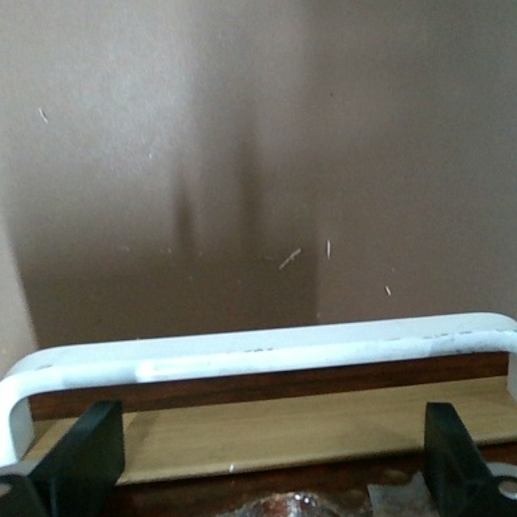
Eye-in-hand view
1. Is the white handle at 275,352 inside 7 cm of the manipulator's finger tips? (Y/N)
Y
